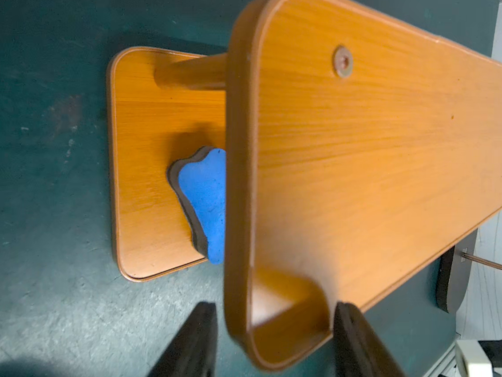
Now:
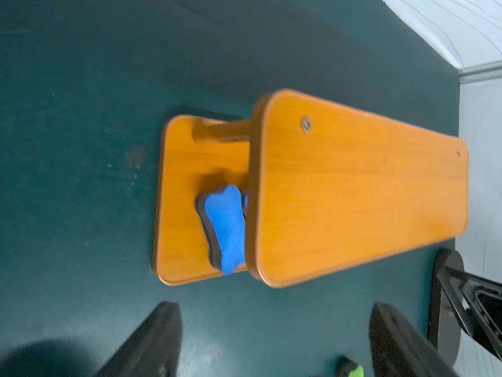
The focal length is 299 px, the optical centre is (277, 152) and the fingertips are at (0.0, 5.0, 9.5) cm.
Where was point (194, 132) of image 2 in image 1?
[157, 72]
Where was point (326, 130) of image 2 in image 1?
[375, 72]
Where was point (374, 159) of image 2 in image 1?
[440, 117]
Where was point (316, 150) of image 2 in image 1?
[358, 113]
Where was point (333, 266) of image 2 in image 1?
[376, 296]
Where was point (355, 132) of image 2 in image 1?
[418, 72]
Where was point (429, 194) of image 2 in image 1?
[495, 158]
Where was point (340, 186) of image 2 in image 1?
[394, 170]
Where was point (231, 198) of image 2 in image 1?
[216, 167]
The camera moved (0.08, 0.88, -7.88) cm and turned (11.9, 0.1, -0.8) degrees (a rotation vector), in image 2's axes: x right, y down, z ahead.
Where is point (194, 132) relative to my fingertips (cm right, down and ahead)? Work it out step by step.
Same point in image 1: (157, 72)
Lens distortion: small
Without the rotation = (157, 72) rotated by (-11.9, -0.1, 0.8) degrees = (161, 134)
Disparity in x = 161 - 194 = -33 px
Pixels from centre = 161 - 277 = -116 px
Depth = (focal length × move right - pixels from centre × move ahead) / disparity = (299 × 0.08 - (-116) × (-7.88)) / (-33) = (23.92 - 914.08) / (-33) = -890.16 / (-33) = 27.0 cm
Right of the camera = (x - centre x) × depth / focal length = (194 - 277) × 27.0 / 299 = -7.5 cm
Down from the camera = (y - centre y) × depth / focal length = (132 - 152) × 27.0 / 299 = -1.8 cm
Offset = (right, down, depth) - fingertips = (-7.5, -1.8, 27.0) - (0.0, 5.0, 9.5) = (-7.5, -6.8, 17.5) cm
If I closed now, would that point be between the fingertips? no
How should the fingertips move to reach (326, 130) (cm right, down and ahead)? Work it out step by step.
Same point in image 1: (375, 72)
Lens distortion: small
Without the rotation = (375, 72) rotated by (-11.9, -0.1, 0.8) degrees = (372, 137)
Disparity in x = 372 - 326 = 46 px
Pixels from centre = 372 - 277 = 95 px
Depth = (focal length × move right - pixels from centre × move ahead) / disparity = (299 × 0.08 - 95 × (-7.88)) / 46 = (23.92 - (-748.6)) / 46 = 772.52 / 46 = 16.8 cm
Right of the camera = (x - centre x) × depth / focal length = (326 - 277) × 16.8 / 299 = 2.8 cm
Down from the camera = (y - centre y) × depth / focal length = (130 - 152) × 16.8 / 299 = -1.2 cm
Offset = (right, down, depth) - fingertips = (2.8, -1.2, 16.8) - (0.0, 5.0, 9.5) = (2.8, -6.2, 7.3) cm
If I closed now, would that point be between the fingertips? no
